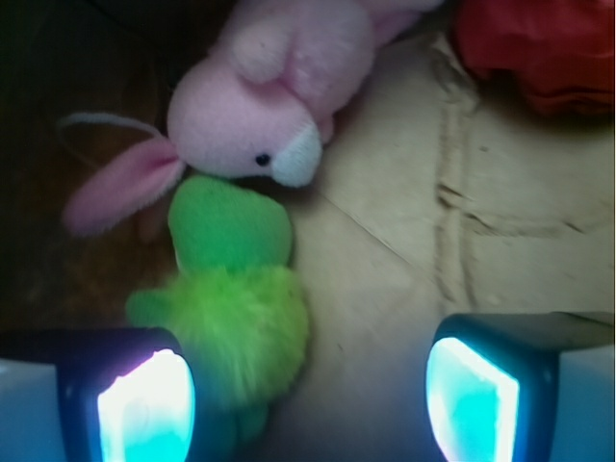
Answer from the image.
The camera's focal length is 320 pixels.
### Point to a pink plush rabbit.
(265, 107)

### Need depth of the green animal from the camera. Use a full sentence.
The green animal is at a depth of 83mm.

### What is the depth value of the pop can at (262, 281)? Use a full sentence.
This image doesn't seem to have a pop can in it.

### Find a red cloth ball and give the pixel.
(539, 47)

### how far is it the point at (482, 179) to the point at (258, 368)
Use a full sentence.
A string stretched from the point at (482, 179) to the point at (258, 368) would measure 86mm.

